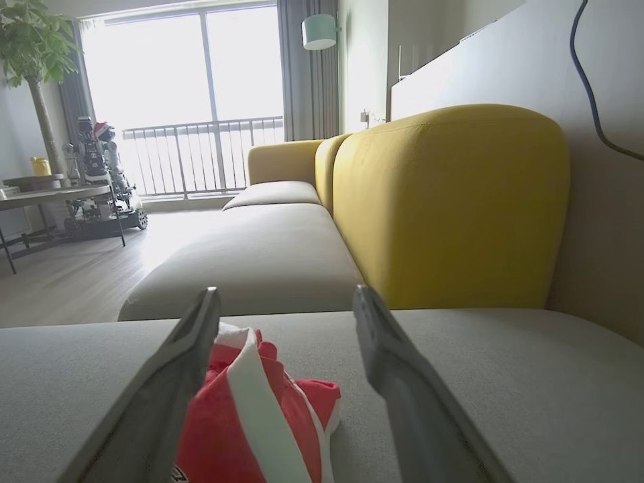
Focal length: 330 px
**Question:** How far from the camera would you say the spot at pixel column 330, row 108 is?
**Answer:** 118.1 inches

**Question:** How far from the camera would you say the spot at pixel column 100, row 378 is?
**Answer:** 14.0 inches

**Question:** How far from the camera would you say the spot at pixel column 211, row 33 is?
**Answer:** 113.0 inches

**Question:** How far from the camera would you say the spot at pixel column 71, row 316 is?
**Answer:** 48.8 inches

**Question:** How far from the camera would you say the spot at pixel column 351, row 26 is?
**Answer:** 89.3 inches

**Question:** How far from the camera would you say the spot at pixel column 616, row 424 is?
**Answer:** 12.2 inches

